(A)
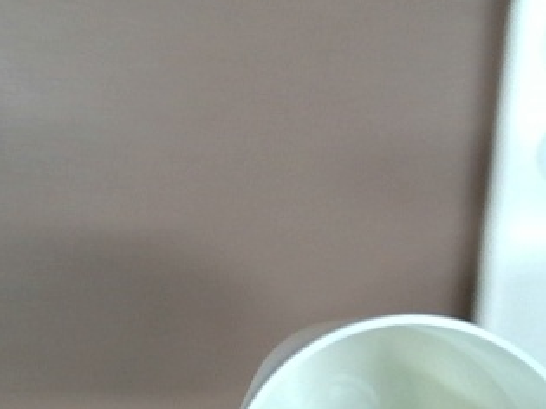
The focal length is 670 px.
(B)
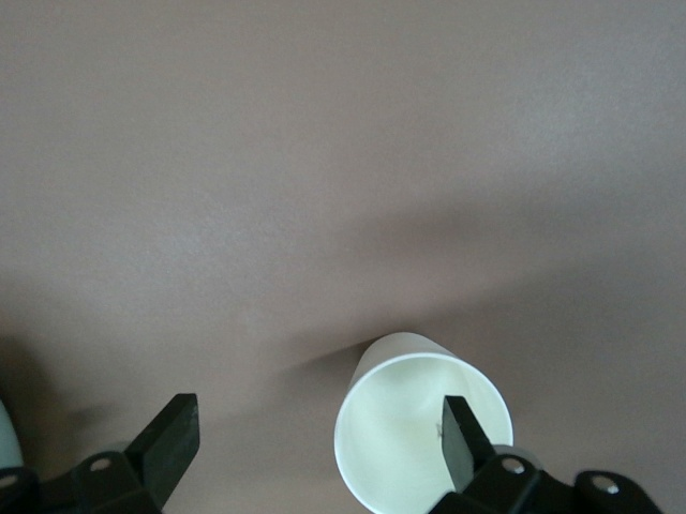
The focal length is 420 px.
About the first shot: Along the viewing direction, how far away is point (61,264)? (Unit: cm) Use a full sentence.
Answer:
Relative to the camera, point (61,264) sits at a depth of 30.1 cm.
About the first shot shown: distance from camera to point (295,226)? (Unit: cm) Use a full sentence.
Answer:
Relative to the camera, point (295,226) sits at a depth of 29.8 cm.
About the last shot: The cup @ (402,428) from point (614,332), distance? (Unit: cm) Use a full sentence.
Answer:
Going straight from the cup @ (402,428) to point (614,332) covers 14.3 cm.
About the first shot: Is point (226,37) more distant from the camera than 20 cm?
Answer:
yes
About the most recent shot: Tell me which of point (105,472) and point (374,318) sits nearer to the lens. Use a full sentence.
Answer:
Of point (105,472) and point (374,318), the lower depth value goes to point (105,472).
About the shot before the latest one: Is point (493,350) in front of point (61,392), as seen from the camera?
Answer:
yes
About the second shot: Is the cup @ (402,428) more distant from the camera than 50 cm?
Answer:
no
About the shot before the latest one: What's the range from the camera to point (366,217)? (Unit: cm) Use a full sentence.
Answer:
Looking through the camera, point (366,217) is about 29.8 cm away.
